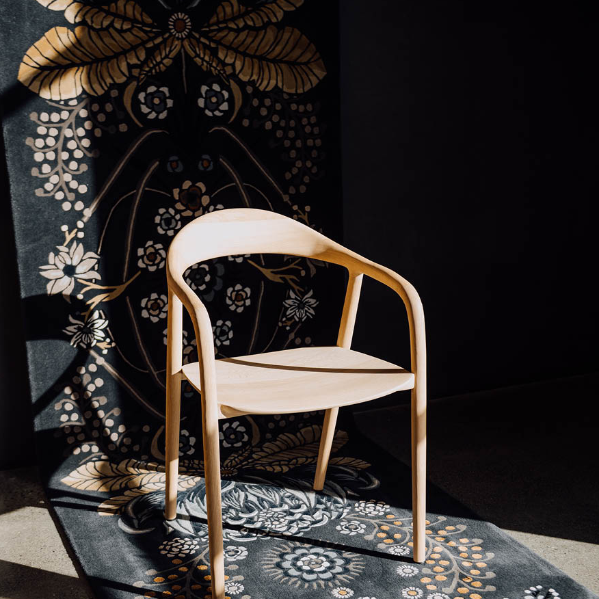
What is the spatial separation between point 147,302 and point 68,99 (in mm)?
573

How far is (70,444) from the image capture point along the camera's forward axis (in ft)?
6.57

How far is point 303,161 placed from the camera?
2.12 metres

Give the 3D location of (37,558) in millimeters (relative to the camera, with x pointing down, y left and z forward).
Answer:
(590, 596, 1641)

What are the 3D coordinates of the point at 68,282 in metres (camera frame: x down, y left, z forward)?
(-0.04, 0.62, 1.94)

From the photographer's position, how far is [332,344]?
7.39 feet

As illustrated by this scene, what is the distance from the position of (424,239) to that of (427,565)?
3.87ft

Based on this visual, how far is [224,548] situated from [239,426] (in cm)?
55

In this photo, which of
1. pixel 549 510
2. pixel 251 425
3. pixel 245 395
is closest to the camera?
pixel 245 395

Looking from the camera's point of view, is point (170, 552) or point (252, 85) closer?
point (170, 552)

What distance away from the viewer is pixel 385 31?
2242 millimetres

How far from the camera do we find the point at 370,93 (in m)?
2.26

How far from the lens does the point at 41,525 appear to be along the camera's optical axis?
70.5 inches

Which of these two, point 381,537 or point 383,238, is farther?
point 383,238

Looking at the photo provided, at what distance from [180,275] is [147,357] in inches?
24.7

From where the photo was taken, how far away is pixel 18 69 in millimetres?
1804

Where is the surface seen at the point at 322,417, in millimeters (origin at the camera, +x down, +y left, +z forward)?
(370, -72, 2260)

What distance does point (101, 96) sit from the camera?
189 centimetres

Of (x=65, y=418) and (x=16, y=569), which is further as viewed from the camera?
(x=65, y=418)

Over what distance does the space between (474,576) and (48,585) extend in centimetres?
90

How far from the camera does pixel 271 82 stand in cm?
204

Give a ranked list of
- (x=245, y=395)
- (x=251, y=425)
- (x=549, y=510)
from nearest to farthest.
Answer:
(x=245, y=395)
(x=549, y=510)
(x=251, y=425)

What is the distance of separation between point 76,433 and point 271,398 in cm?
82
